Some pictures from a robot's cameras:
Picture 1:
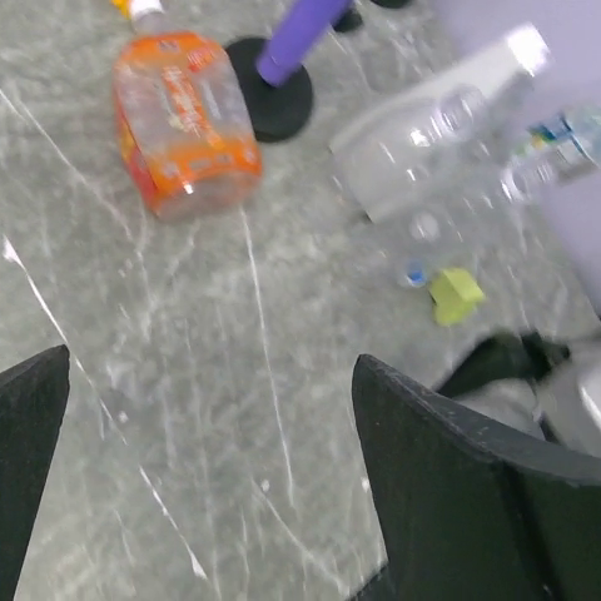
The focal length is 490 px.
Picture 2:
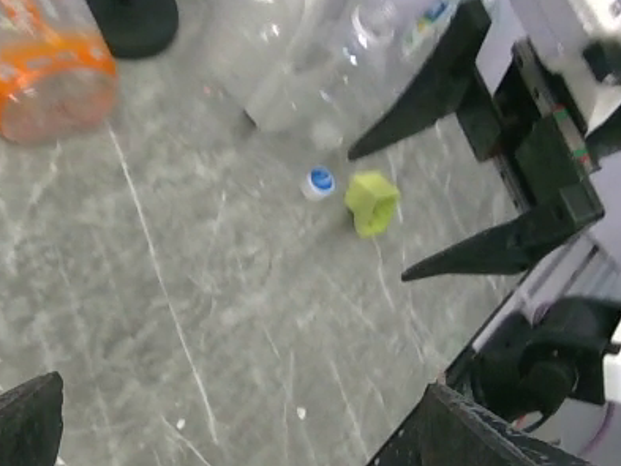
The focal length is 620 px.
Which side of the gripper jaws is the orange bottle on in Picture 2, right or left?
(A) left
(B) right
(A) left
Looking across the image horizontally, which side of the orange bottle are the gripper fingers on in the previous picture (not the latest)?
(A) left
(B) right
(B) right
